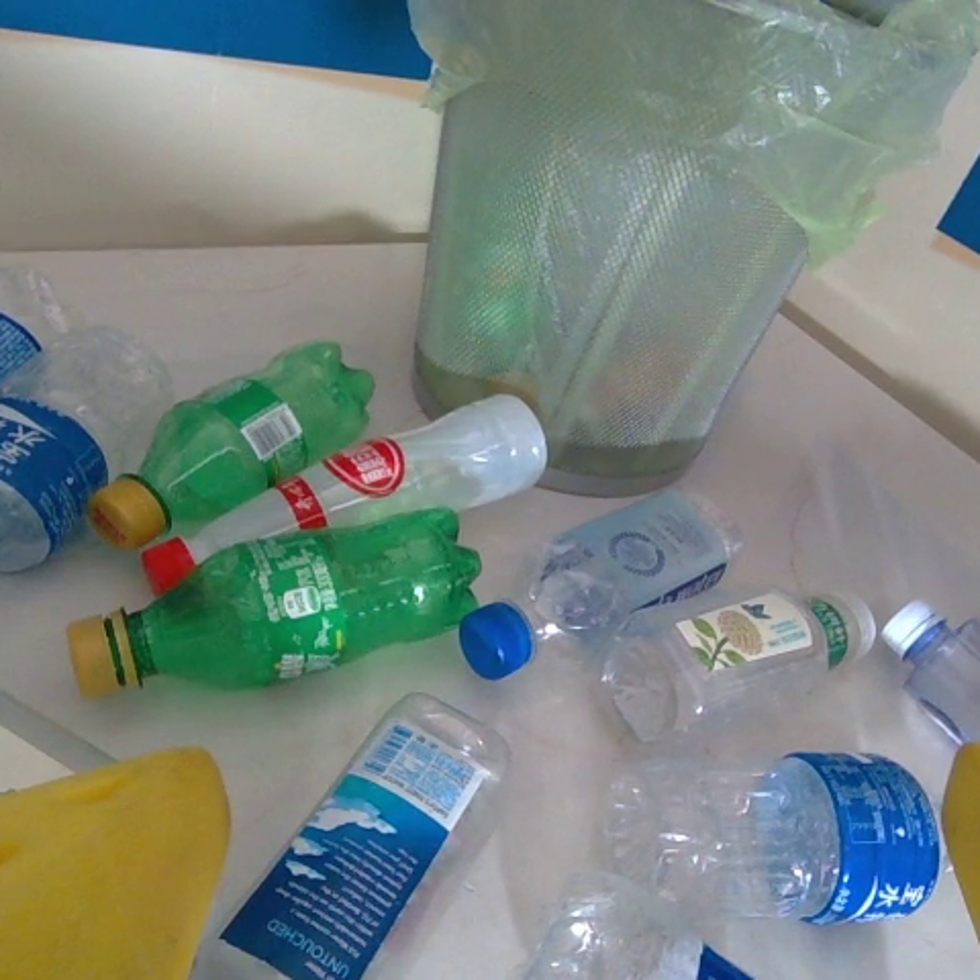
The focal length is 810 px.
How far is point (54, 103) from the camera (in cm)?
52.3
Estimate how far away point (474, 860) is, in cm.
31.0
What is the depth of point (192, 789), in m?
0.088
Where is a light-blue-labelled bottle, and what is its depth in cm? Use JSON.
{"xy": [662, 550], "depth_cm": 39.6}
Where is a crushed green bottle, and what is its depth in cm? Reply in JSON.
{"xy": [286, 607], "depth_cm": 31.0}
